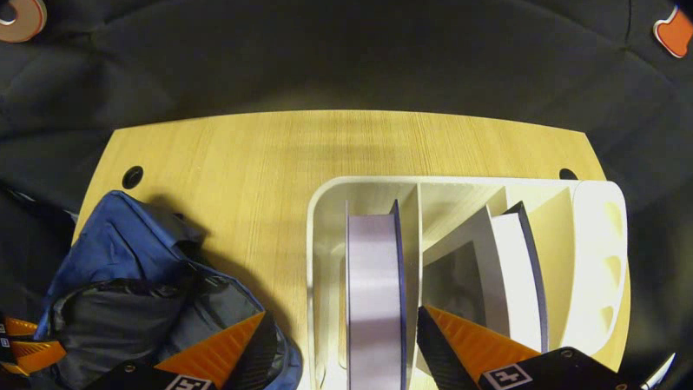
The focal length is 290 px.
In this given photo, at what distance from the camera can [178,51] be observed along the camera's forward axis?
26.5cm

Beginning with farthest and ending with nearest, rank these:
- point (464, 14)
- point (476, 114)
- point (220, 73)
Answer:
1. point (476, 114)
2. point (220, 73)
3. point (464, 14)

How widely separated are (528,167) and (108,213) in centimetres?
67.6

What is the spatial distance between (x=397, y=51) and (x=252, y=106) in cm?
26.4

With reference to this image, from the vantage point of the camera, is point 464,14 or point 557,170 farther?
point 557,170

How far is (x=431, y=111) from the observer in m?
0.47

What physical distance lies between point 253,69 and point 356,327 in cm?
37.6

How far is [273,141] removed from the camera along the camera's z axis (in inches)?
17.59

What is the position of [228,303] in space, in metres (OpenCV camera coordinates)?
(-0.137, 0.145, 0.285)

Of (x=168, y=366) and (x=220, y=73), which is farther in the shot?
(x=220, y=73)

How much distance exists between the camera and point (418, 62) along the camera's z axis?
0.33 meters

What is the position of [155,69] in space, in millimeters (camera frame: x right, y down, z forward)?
(-255, -196, 276)

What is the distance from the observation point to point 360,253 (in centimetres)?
16.3

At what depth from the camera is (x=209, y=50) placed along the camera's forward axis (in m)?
0.29

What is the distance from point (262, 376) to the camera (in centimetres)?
10.2

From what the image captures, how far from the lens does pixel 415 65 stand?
1.091 feet

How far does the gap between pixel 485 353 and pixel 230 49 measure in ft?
1.35
